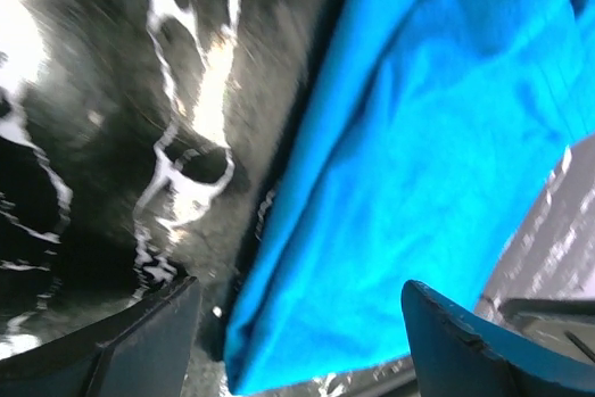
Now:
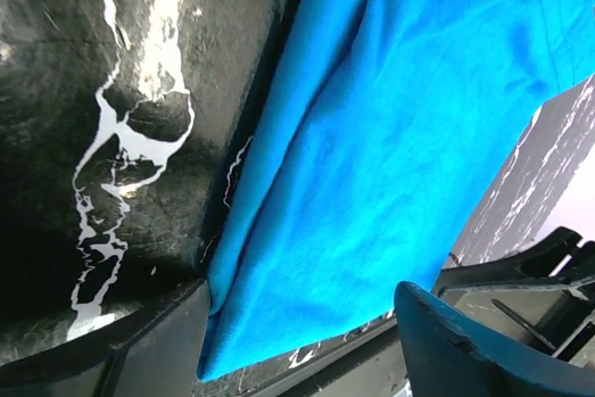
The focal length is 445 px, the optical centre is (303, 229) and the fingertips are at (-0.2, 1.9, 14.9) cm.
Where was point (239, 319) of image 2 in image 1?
[267, 341]
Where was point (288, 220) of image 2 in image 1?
[312, 253]
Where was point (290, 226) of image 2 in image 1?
[315, 259]
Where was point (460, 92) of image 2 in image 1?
[474, 142]
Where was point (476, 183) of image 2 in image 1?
[503, 226]
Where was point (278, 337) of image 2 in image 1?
[304, 362]
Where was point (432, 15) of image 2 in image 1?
[436, 77]
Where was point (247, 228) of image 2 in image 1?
[275, 258]
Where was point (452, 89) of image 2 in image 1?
[466, 139]
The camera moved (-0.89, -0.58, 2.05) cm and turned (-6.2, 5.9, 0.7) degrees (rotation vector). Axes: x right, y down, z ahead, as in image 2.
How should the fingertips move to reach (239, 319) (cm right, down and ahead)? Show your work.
Same point in image 1: (267, 341)
Lens distortion: small
Corrected for the turn = (267, 341) rotated by (6.2, -5.9, -0.7) degrees = (223, 293)
Shift in y = 293 - 319 = -26 px
Pixels from centre = 293 - 229 = 64 px
Depth = (focal length * move down - pixels from centre * move ahead) / shift = (445 * (-0.58) - 64 * 2.05) / (-26) = (-258.1 - 131.2) / (-26) = -389.3 / (-26) = 15.0 cm
Right of the camera = (x - centre x) * depth / focal length = (239 - 303) * 15.0 / 445 = -2.2 cm
Down from the camera = (y - centre y) * depth / focal length = (319 - 229) * 15.0 / 445 = 3.0 cm
From the fingertips = (right, down, depth) - fingertips = (-2.2, 3.0, 15.0) - (-0.2, 1.9, 14.9) = (-2.0, 1.1, 0.1) cm
Between the fingers? yes
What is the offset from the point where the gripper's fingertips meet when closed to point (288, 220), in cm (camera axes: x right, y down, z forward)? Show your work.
Same point in image 1: (312, 253)
Lens distortion: small
Corrected for the turn = (312, 253) rotated by (6.2, -5.9, -0.7) degrees = (266, 205)
Shift in x = 266 - 288 = -22 px
Pixels from centre = 266 - 303 = -37 px
Depth = (focal length * move right - pixels from centre * move ahead) / shift = (445 * (-0.89) - (-37) * 2.05) / (-22) = (-396.05 - (-75.85)) / (-22) = -320.2 / (-22) = 14.6 cm
Right of the camera = (x - centre x) * depth / focal length = (288 - 303) * 14.6 / 445 = -0.5 cm
Down from the camera = (y - centre y) * depth / focal length = (220 - 229) * 14.6 / 445 = -0.3 cm
From the fingertips = (right, down, depth) - fingertips = (-0.5, -0.3, 14.6) - (-0.2, 1.9, 14.9) = (-0.3, -2.2, -0.3) cm
Between the fingers? maybe
